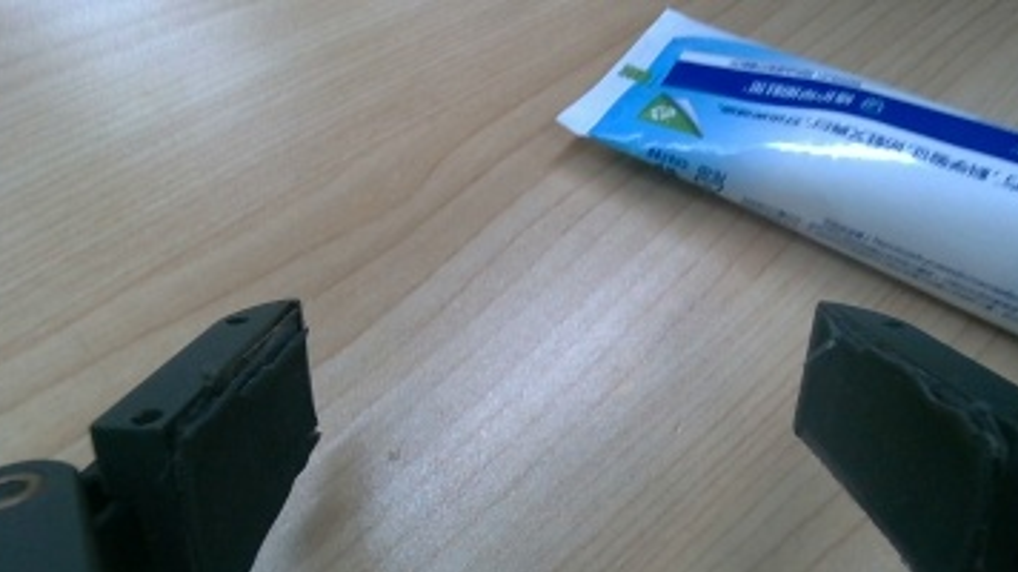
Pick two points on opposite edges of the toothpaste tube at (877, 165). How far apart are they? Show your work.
Physical size ≈ 3.8 cm
Endpoints: (839, 250), (911, 94)
Size in pixels = √((911 - 839)² + (250 - 94)²) = 172 px
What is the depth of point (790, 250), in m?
0.148
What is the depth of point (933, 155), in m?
0.126
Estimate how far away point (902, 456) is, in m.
0.078
